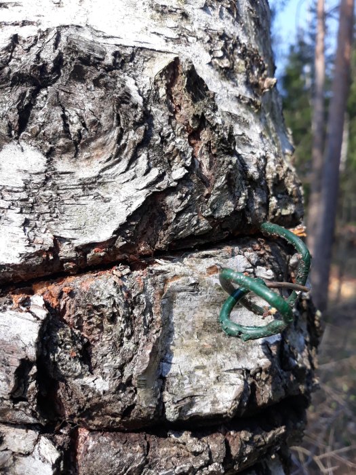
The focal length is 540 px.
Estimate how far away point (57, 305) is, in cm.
38.1
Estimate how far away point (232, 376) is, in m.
0.382
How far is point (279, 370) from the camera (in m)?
0.393
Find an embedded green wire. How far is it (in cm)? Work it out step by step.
Location: (262, 292)
Opposite edges: (234, 335), (298, 237)
Apparent size = sqrt((298 - 234)**2 + (335 - 237)**2) = 117 px
True size ~ 8.0 cm
Distance = focal length * true size / apparent size = 540 * 8.0 / 117 = 36.9 cm
